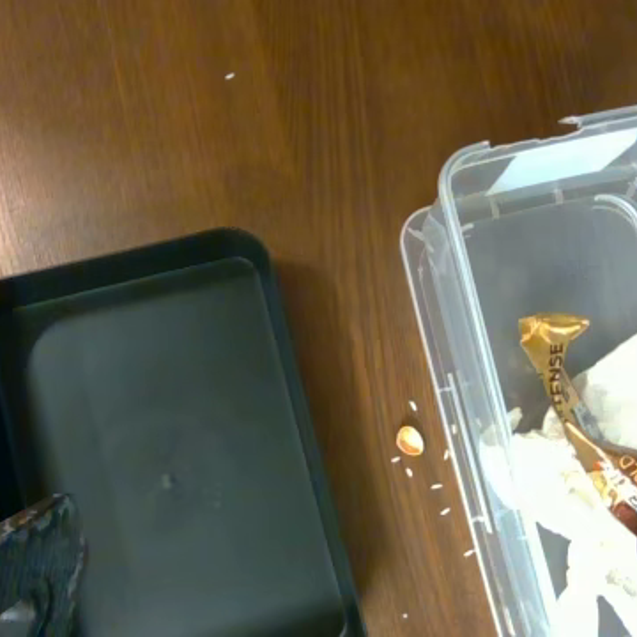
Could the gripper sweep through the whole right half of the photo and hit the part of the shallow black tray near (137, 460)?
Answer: no
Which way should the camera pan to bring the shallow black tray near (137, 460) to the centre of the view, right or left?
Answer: left
